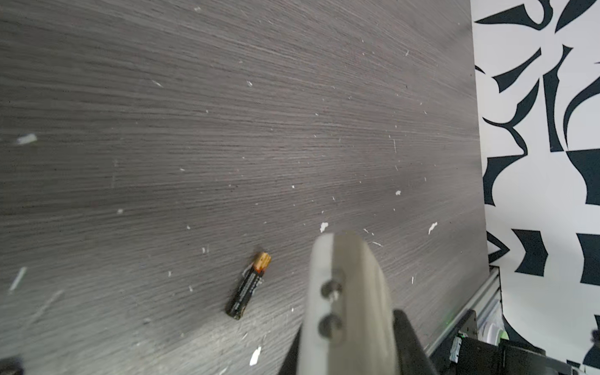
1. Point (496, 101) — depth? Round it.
61 cm or so.
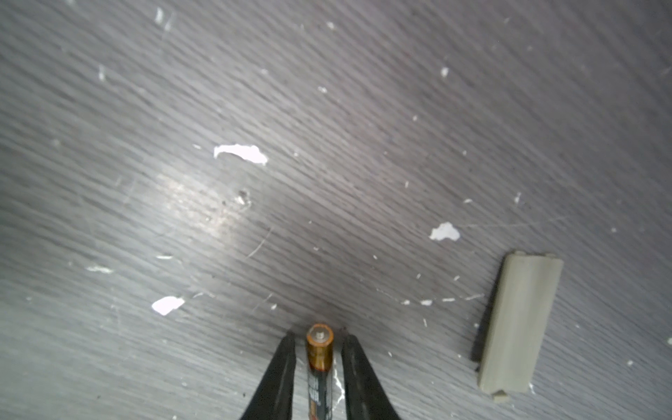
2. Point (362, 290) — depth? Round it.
9 cm or so.
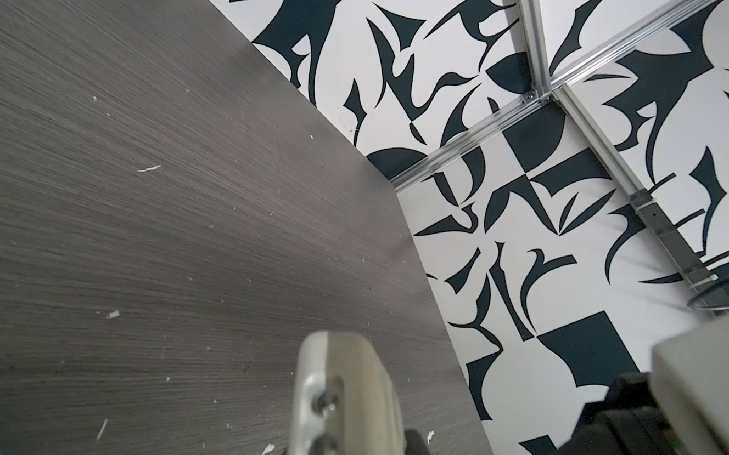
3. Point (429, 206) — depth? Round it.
98 cm or so.
